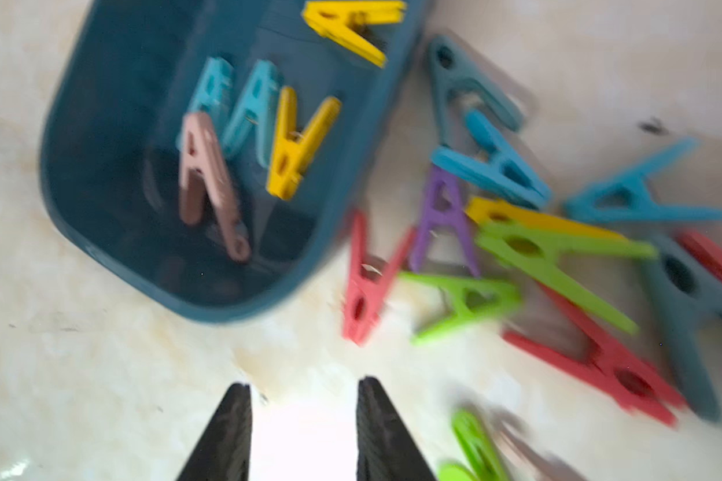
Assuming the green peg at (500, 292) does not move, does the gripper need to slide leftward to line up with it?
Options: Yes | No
No
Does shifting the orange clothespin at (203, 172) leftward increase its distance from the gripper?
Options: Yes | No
Yes
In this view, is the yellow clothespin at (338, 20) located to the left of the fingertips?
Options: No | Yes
No
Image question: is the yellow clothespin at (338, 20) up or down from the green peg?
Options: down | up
up
